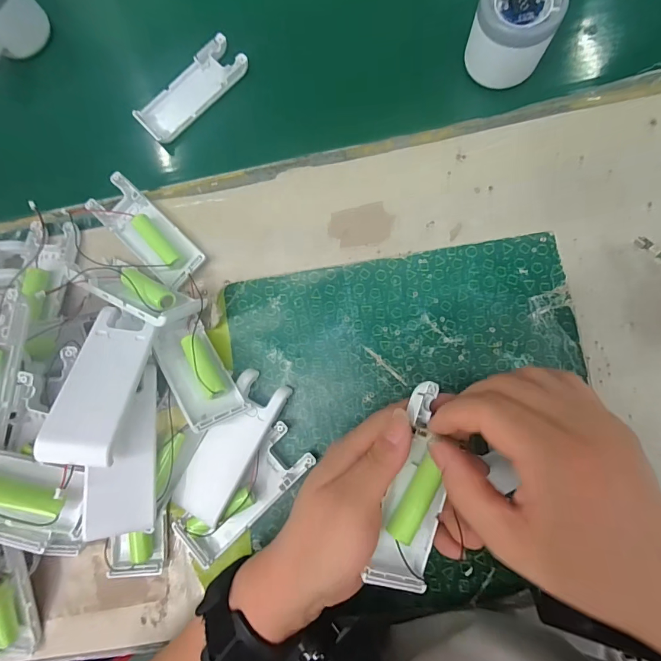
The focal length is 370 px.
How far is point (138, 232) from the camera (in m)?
0.283
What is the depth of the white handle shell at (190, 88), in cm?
32.1
